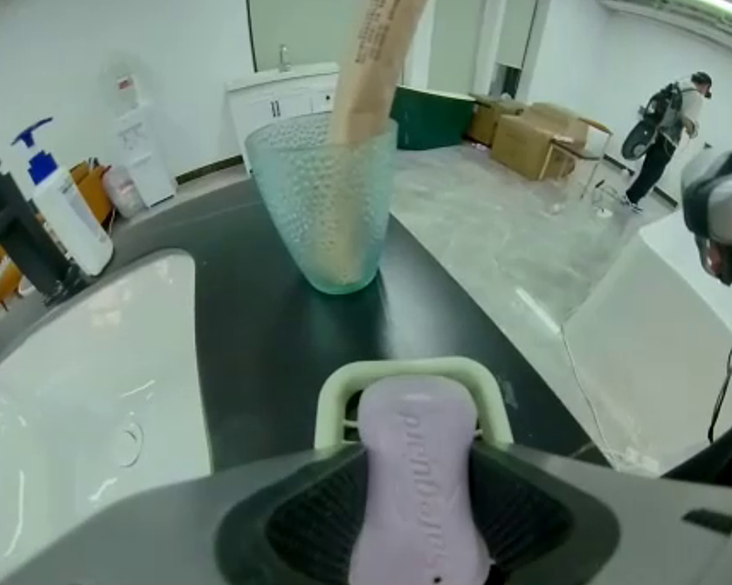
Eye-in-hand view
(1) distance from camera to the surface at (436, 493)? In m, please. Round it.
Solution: Approx. 0.07m.
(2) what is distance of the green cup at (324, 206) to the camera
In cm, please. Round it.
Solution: Approx. 12cm.
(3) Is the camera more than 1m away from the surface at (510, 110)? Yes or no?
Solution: Yes.
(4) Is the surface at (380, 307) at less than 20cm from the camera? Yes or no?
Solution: Yes.
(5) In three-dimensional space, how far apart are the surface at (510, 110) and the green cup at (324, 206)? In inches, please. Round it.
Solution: Approx. 116in.
